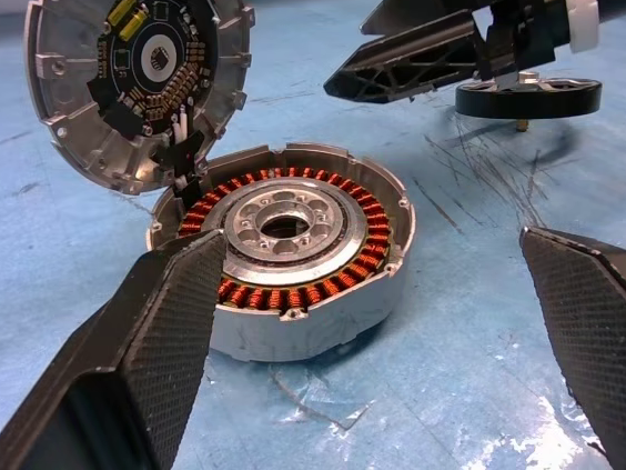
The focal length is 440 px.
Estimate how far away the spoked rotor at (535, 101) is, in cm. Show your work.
Physical span ~ 8.0 cm
Edge pixels: (456, 101), (599, 101)
Span in the image = 599 - 456 = 143 px
Distance from the camera = focal length * physical span / span in the image = 440 * 8.0 / 143 = 24.6 cm
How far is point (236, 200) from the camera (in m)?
0.163
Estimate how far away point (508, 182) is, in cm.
22.9
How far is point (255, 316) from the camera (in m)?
0.120
